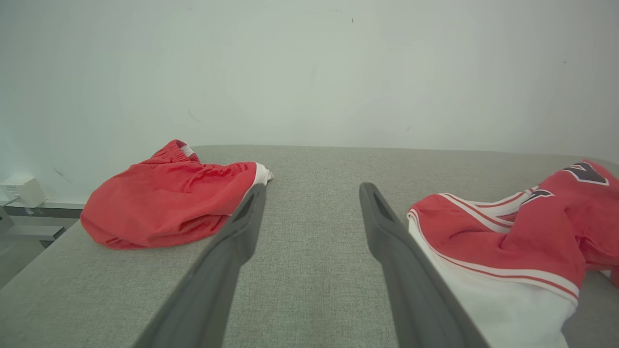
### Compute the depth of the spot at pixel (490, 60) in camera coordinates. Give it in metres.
about 0.566 m

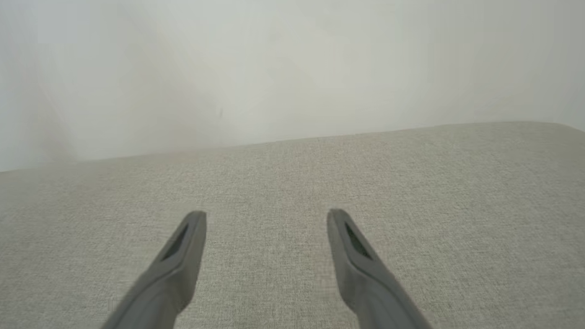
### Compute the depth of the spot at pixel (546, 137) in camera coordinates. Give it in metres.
about 0.362 m

